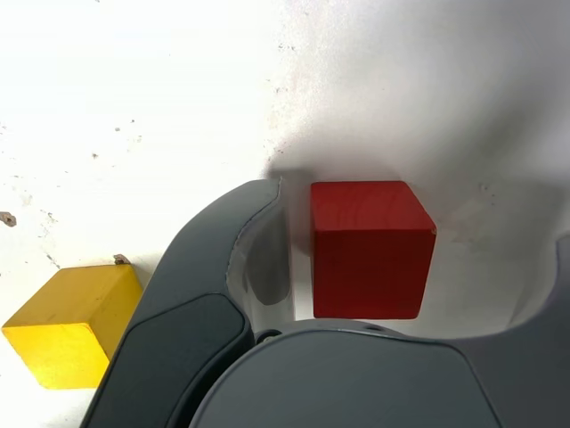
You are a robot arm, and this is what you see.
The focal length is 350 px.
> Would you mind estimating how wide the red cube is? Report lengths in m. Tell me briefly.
Looks like 0.040m.
